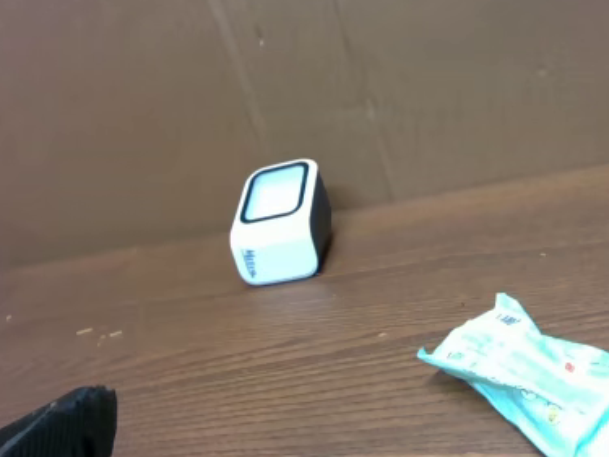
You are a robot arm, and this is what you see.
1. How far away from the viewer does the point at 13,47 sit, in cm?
74.2cm
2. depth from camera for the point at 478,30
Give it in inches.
20.7in
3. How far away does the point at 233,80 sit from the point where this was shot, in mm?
652mm
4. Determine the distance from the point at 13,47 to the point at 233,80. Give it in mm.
317mm
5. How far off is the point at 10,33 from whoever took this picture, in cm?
73.3cm
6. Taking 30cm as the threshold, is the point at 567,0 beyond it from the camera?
yes
